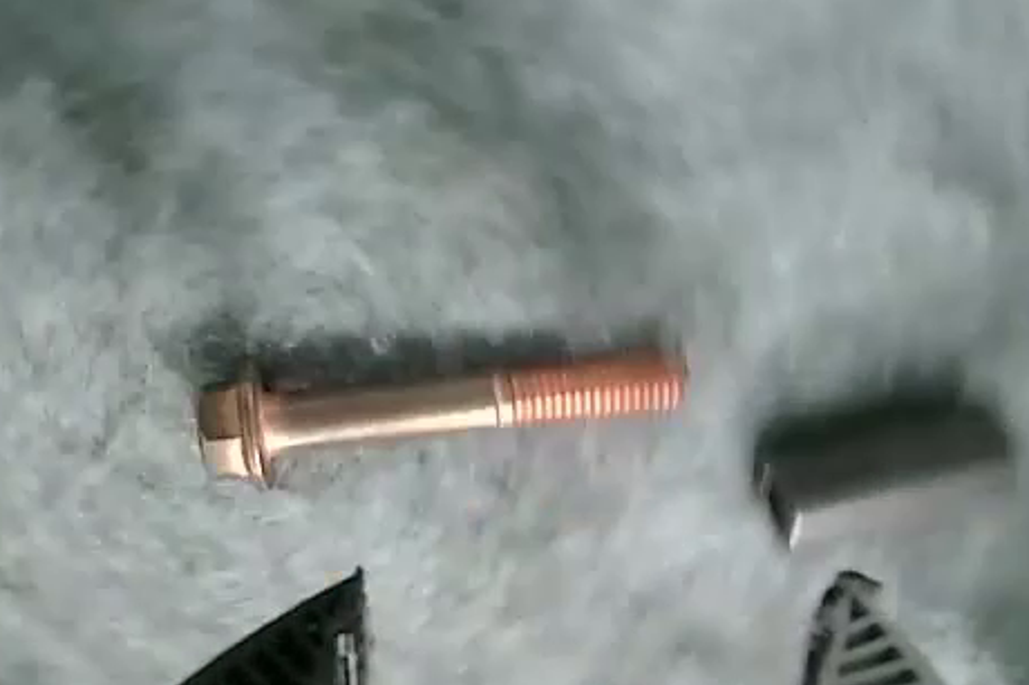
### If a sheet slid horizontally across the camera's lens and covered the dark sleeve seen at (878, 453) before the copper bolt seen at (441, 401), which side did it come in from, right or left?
Right

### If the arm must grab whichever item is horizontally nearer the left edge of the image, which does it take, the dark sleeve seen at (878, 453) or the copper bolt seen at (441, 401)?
The copper bolt

